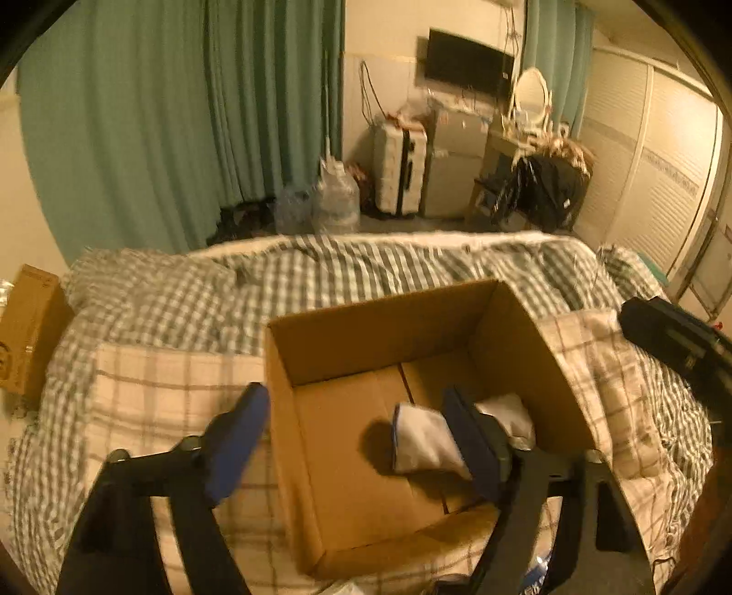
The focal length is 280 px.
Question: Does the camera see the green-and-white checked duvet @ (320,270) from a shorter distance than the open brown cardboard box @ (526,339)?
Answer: No

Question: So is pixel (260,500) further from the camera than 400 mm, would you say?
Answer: No

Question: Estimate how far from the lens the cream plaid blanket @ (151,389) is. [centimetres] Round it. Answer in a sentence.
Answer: In this image, the depth of the cream plaid blanket @ (151,389) is roughly 23 cm.

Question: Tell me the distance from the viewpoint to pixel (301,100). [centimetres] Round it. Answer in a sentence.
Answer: Pixel (301,100) is at a depth of 135 cm.

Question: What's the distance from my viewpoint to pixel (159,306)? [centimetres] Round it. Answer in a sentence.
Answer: The z-distance from the camera to pixel (159,306) is 30 cm.

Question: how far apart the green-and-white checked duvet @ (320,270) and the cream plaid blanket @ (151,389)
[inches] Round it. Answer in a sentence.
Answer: A string stretched from the green-and-white checked duvet @ (320,270) to the cream plaid blanket @ (151,389) would measure 10 in.

